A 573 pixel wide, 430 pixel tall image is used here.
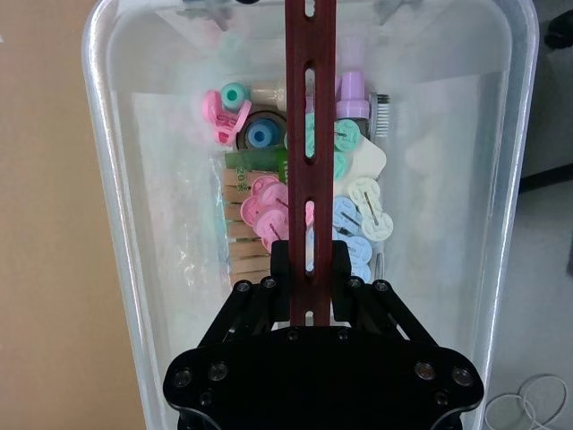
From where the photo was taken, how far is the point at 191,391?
10.4 centimetres

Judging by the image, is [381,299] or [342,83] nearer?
[381,299]

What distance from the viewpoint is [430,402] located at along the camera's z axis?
100 millimetres

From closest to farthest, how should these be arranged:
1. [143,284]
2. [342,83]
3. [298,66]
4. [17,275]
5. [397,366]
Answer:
[397,366] < [298,66] < [143,284] < [342,83] < [17,275]

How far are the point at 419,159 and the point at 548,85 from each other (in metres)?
0.73

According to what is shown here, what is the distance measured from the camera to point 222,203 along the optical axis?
0.988 feet

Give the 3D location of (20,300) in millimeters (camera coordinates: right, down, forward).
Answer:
(-316, 101, 415)

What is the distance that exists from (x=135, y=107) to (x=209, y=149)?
104 millimetres

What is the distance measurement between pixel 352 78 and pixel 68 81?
0.911 feet

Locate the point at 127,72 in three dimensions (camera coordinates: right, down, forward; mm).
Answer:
(-81, -74, 179)

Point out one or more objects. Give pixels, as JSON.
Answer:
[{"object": "slotted bar", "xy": [311, 134]}, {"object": "basket", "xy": [162, 179]}]

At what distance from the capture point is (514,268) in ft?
2.85

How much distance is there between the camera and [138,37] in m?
0.17

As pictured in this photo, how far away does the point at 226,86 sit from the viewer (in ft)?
0.90

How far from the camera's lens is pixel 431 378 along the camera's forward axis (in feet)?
0.35

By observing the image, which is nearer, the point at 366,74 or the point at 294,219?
the point at 294,219

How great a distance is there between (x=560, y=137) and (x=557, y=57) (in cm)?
17.8

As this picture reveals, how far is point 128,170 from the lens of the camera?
18.1 centimetres
